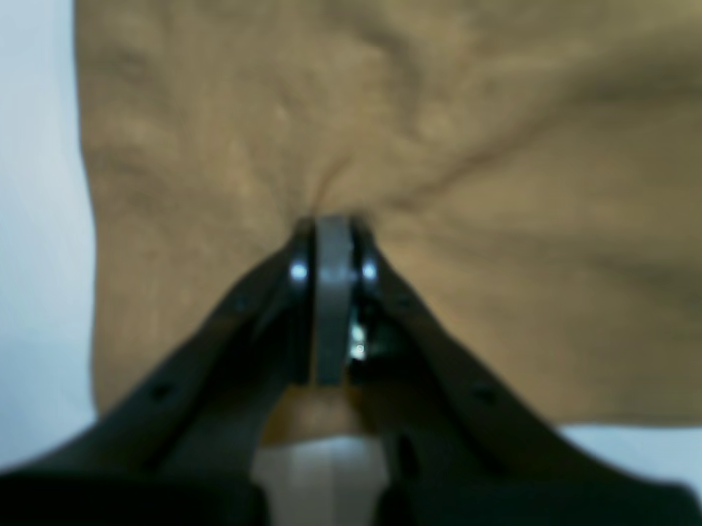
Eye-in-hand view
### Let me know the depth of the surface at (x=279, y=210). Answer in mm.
128 millimeters

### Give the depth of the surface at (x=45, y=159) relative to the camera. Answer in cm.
11.3 centimeters

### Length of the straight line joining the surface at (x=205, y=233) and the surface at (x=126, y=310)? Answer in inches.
1.5 inches

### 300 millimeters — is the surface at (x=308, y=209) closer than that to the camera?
Yes

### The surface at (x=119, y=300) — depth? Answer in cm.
12.7 centimeters

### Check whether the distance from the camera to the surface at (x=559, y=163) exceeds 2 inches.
Yes

